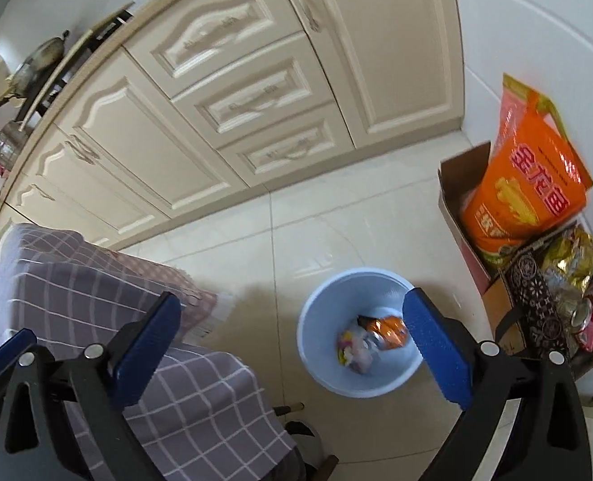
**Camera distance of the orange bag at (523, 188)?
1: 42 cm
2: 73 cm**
1: 42 cm

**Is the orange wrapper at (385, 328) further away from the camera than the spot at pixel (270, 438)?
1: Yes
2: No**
1: Yes

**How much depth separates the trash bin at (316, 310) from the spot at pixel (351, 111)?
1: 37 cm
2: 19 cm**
2: 19 cm

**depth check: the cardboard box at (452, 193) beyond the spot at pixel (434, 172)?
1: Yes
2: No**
2: No

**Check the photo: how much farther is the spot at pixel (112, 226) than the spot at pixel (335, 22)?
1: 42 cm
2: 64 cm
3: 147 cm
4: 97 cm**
2: 64 cm

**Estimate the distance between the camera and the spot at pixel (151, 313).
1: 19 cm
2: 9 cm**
2: 9 cm

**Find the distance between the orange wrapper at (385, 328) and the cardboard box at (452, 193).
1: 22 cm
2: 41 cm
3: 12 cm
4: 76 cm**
2: 41 cm

